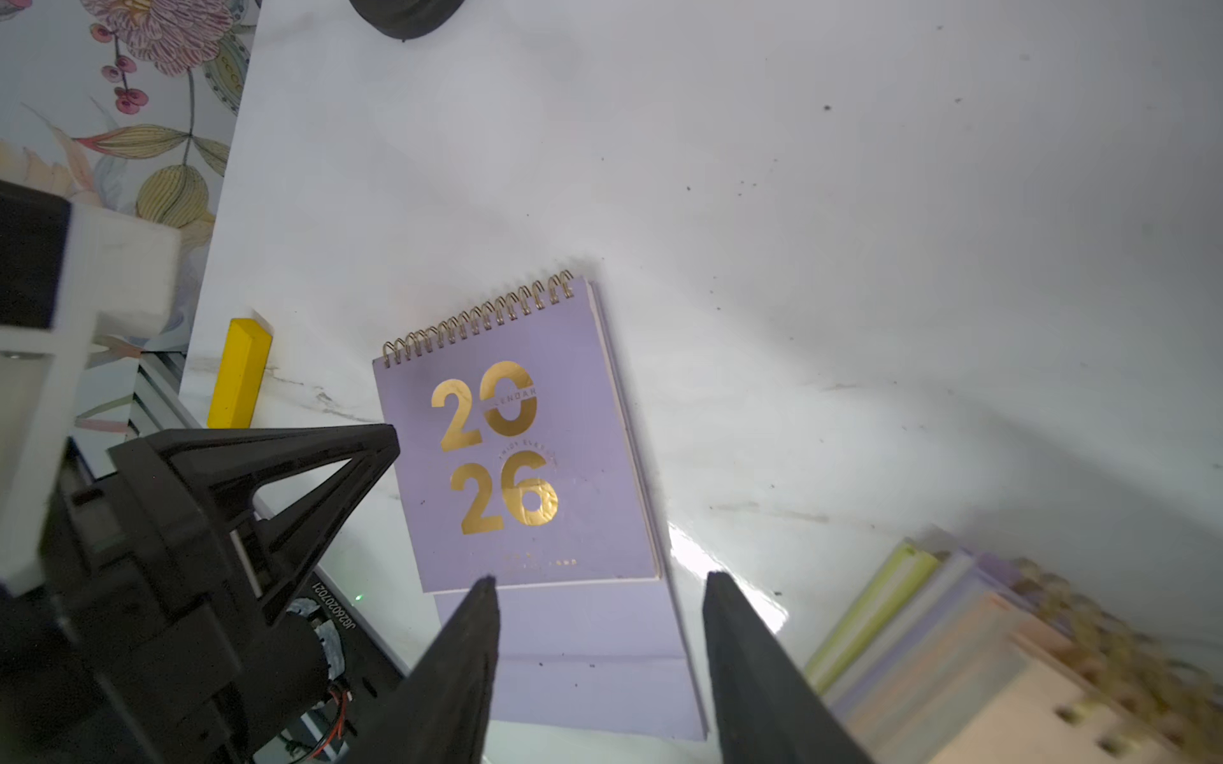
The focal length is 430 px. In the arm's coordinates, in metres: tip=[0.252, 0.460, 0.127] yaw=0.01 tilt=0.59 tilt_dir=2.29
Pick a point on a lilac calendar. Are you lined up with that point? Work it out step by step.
Lilac calendar: at (516, 468)
Spot straight below the gripper: (697, 480)
Error right in the picture ≈ -0.091 m
Error up in the picture ≈ -0.002 m
Picture right, in the arm's axes = (cos(yaw), sin(yaw)) = (cos(0.01), sin(0.01)) = (1.000, 0.010)
Picture up, in the arm's axes = (-sin(yaw), cos(yaw)) = (-0.010, 1.000)
Move = error right · picture right + error up · picture up = -0.091 · (1.000, 0.010) + (-0.002) · (-0.010, 1.000) = (-0.091, -0.003) m
New position = tip + move = (0.252, 0.460) + (-0.091, -0.003) = (0.161, 0.457) m
Length of the move = √((-0.091)² + (-0.003)²) = 0.091 m
Lined up (within 0.02 m)? 0.091 ≥ 0.02, so no
